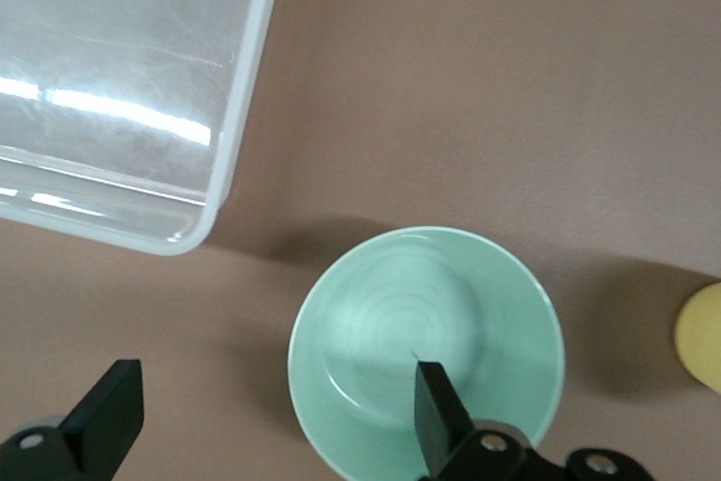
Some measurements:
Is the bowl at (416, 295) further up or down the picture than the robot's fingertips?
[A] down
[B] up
B
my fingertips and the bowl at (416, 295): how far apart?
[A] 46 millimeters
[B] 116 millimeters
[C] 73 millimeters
B
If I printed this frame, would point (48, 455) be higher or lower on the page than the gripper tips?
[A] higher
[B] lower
B
